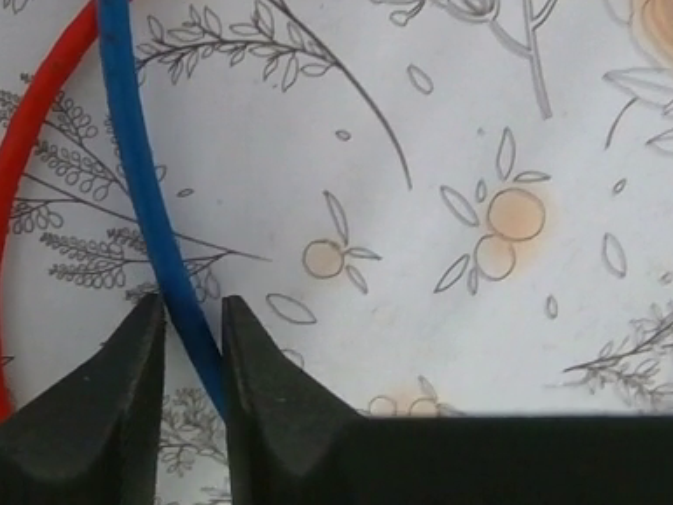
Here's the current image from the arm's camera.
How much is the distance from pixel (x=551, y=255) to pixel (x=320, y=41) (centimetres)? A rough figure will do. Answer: About 7 centimetres.
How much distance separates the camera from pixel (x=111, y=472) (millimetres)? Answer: About 67 millimetres.
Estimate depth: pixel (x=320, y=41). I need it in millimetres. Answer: About 150 millimetres.
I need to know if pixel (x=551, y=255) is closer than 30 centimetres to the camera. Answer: Yep.
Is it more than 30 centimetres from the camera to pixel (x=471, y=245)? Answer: Nope.
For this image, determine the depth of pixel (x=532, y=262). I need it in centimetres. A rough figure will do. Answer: About 17 centimetres.
